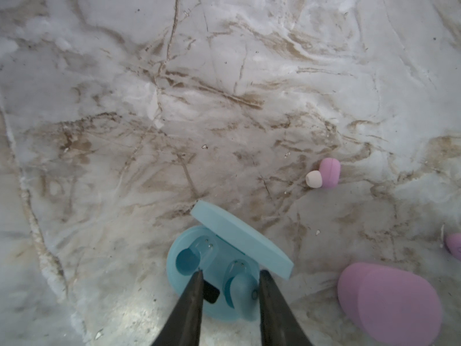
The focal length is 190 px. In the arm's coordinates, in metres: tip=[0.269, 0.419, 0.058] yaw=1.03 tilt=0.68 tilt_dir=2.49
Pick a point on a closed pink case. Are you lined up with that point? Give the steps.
Closed pink case: at (390, 302)
Where the gripper would land, going straight down: (226, 270)
Error right in the picture: about 0.100 m
Error up in the picture: about -0.018 m
Picture right, in the arm's axes = (cos(yaw), sin(yaw)) = (cos(1.03), sin(1.03)) = (0.515, 0.857)
Picture up, in the arm's axes = (-sin(yaw), cos(yaw)) = (-0.857, 0.515)
Move = error right * picture right + error up * picture up = 0.100 * (0.515, 0.857) + (-0.018) * (-0.857, 0.515) = (0.067, 0.076) m
New position = tip + move = (0.269, 0.419) + (0.067, 0.076) = (0.336, 0.495) m
Distance to move = sqrt(0.067^2 + 0.076^2) = 0.101 m
Lined up (within 0.02 m)? 0.101 >= 0.02, so no
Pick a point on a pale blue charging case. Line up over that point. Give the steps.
Pale blue charging case: at (208, 269)
Where the gripper would land, going straight down: (226, 270)
Error right in the picture: about -0.011 m
Error up in the picture: about 0.001 m
Picture right, in the arm's axes = (cos(yaw), sin(yaw)) = (cos(1.03), sin(1.03)) = (0.515, 0.857)
Picture up, in the arm's axes = (-sin(yaw), cos(yaw)) = (-0.857, 0.515)
Move = error right * picture right + error up * picture up = -0.011 * (0.515, 0.857) + 0.001 * (-0.857, 0.515) = (-0.007, -0.009) m
New position = tip + move = (0.269, 0.419) + (-0.007, -0.009) = (0.262, 0.410) m
Distance to move = sqrt((-0.007)^2 + (-0.009)^2) = 0.011 m
Lined up before moving (within 0.02 m)? 0.011 < 0.02, so yes
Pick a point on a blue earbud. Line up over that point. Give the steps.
Blue earbud: at (240, 292)
Where the gripper would land, going straight down: (226, 270)
Error right in the picture: about 0.006 m
Error up in the picture: about -0.006 m
Picture right, in the arm's axes = (cos(yaw), sin(yaw)) = (cos(1.03), sin(1.03)) = (0.515, 0.857)
Picture up, in the arm's axes = (-sin(yaw), cos(yaw)) = (-0.857, 0.515)
Move = error right * picture right + error up * picture up = 0.006 * (0.515, 0.857) + (-0.006) * (-0.857, 0.515) = (0.008, 0.002) m
New position = tip + move = (0.269, 0.419) + (0.008, 0.002) = (0.277, 0.421) m
Distance to move = sqrt(0.008^2 + 0.002^2) = 0.008 m
Lined up before moving (within 0.02 m)? 0.008 < 0.02, so yes
